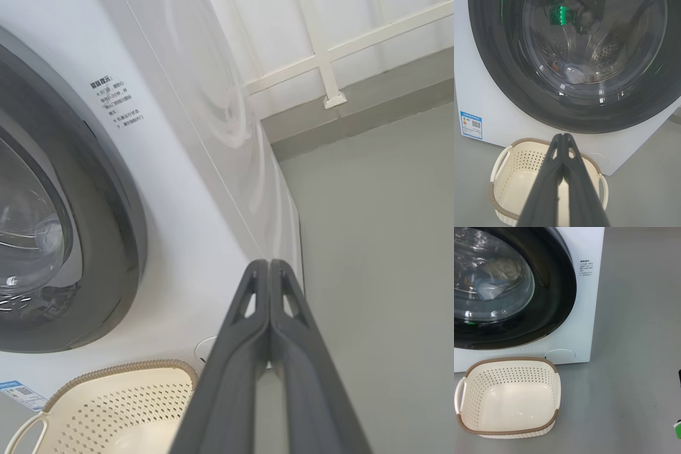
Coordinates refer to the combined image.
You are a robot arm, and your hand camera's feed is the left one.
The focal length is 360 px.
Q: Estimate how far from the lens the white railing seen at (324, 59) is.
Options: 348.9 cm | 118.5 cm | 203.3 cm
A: 118.5 cm
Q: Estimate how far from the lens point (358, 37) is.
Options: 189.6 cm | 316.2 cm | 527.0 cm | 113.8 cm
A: 113.8 cm
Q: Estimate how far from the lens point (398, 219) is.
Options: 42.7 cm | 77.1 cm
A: 77.1 cm
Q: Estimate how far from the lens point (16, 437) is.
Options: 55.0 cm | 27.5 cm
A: 55.0 cm
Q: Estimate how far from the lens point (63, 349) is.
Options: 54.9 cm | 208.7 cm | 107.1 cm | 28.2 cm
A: 54.9 cm
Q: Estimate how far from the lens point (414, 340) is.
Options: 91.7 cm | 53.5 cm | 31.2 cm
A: 53.5 cm
